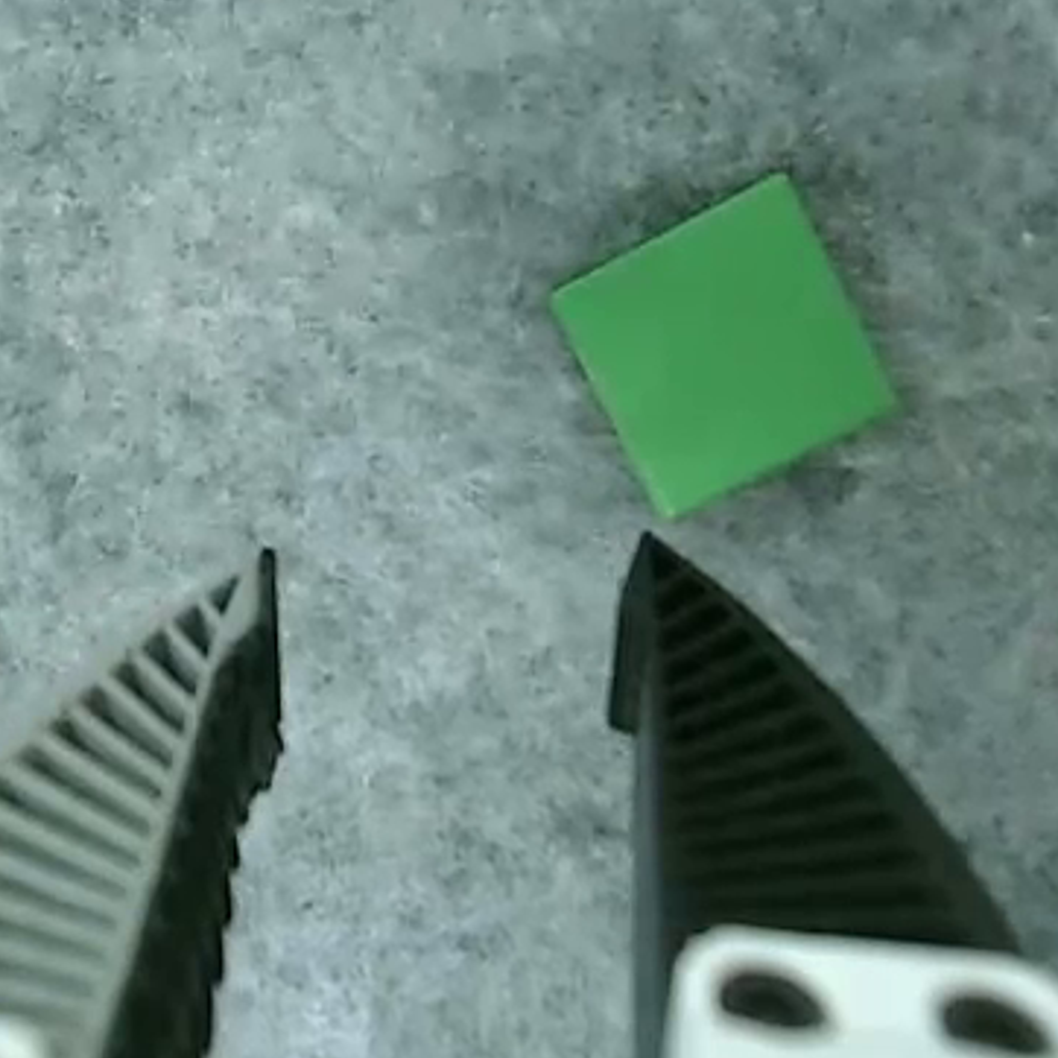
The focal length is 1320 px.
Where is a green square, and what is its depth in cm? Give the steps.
Position in the image: (720, 343)
Edge pixels: (603, 406), (844, 286)
Size in the image = √((844 - 603)² + (406 - 286)²) = 269 px
Physical size ≈ 3.6 cm
Depth = focal length × physical size / size in the image = 1320 × 3.6 / 269 = 17.7 cm
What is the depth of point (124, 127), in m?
0.188
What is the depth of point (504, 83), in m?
0.186
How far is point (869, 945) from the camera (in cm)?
8.1
